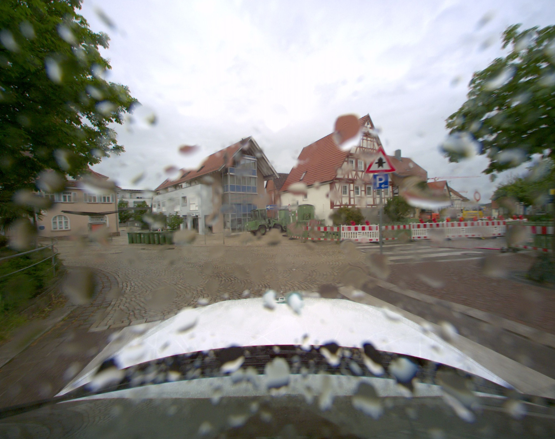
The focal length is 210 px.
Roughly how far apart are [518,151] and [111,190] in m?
40.5

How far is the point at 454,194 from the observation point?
208ft

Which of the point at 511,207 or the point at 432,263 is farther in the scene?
the point at 511,207

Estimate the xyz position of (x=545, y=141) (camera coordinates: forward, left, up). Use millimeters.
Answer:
(4592, -5839, 1680)

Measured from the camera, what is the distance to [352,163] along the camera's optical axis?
232 inches

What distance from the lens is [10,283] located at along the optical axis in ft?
11.1

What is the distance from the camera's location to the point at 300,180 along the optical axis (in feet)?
89.4

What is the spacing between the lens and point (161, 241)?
16587mm

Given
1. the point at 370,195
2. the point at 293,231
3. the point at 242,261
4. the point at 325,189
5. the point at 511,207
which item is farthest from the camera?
the point at 511,207

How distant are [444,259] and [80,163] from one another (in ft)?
39.2

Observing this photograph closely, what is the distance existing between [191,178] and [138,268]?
30.1m

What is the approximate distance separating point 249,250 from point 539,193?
28946 millimetres

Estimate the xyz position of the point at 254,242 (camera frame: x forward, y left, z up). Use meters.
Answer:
(14.73, 1.94, -1.68)

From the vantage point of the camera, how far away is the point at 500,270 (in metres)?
5.39

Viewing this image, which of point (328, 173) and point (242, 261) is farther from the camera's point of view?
point (328, 173)

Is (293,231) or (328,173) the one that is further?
(328,173)

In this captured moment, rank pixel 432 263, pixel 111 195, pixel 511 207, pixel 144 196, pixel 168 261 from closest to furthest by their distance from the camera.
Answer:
pixel 432 263, pixel 168 261, pixel 111 195, pixel 511 207, pixel 144 196

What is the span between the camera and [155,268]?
7688 millimetres

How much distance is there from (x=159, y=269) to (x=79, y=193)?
32089 millimetres

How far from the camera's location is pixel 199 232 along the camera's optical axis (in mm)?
30896

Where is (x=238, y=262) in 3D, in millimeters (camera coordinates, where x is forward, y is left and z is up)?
(8373, 1729, -1746)

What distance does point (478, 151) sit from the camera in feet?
17.7

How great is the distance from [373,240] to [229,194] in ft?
76.6
